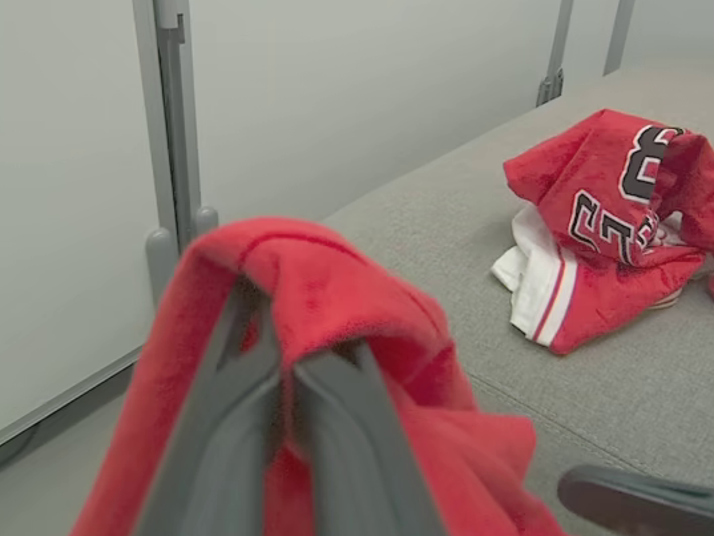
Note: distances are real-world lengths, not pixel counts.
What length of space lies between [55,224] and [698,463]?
0.636m

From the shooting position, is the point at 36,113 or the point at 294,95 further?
the point at 294,95

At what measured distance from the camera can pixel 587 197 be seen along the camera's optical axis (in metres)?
0.498

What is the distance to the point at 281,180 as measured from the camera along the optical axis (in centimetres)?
98.9

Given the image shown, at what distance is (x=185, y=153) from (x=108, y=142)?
118mm

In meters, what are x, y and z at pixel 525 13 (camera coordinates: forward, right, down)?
(1.402, 0.366, -0.549)

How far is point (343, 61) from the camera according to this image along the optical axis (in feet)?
3.248

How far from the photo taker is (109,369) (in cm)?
84.9

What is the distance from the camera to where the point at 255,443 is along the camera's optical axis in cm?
7.2

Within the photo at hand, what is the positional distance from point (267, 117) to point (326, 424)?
87.7cm

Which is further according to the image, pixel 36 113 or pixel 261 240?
pixel 36 113

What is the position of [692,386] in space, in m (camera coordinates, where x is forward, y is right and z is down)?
(0.443, 0.217, 0.076)

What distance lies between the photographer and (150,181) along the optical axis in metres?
0.789

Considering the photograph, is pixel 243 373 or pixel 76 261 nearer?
pixel 243 373

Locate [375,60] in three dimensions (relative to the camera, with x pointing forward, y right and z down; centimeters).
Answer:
(105.6, 3.2, -34.1)

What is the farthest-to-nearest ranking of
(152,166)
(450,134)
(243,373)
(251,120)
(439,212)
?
(450,134)
(251,120)
(152,166)
(439,212)
(243,373)

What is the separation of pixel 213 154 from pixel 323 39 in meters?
0.247

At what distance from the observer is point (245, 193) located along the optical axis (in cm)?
93.8

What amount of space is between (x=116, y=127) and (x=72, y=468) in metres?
0.432

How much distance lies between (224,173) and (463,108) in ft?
2.112

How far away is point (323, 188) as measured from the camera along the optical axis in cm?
108.1

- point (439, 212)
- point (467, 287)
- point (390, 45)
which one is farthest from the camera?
point (390, 45)

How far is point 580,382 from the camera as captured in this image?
0.456m
